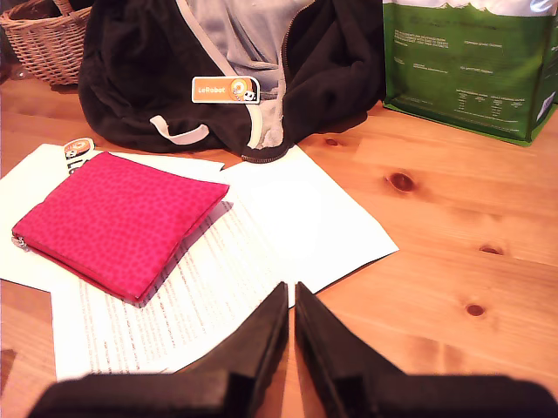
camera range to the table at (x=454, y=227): 35.6 centimeters
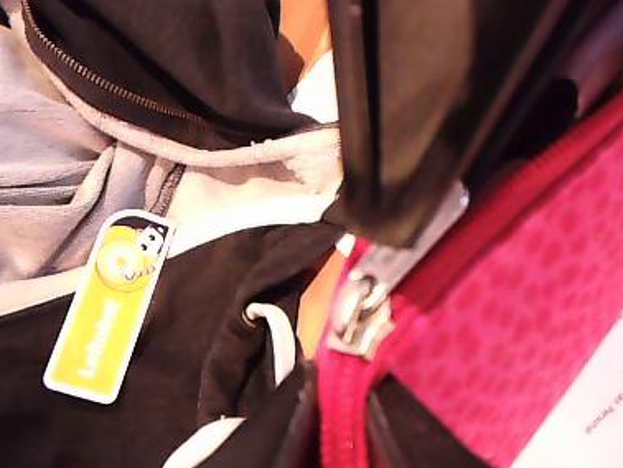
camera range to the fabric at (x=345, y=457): 10.8 centimeters
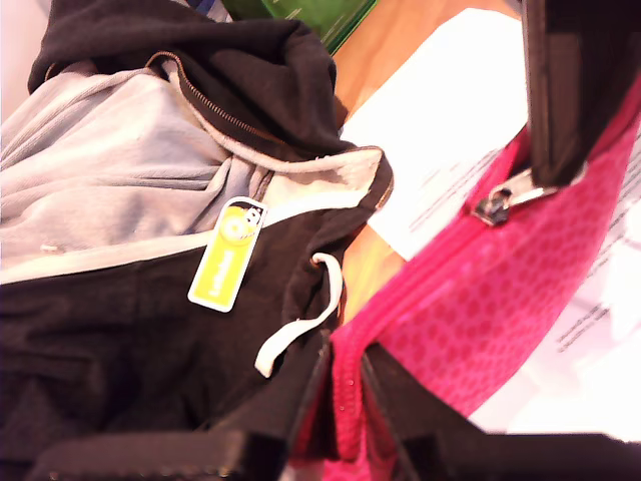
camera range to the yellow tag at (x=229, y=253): 38.3 centimeters
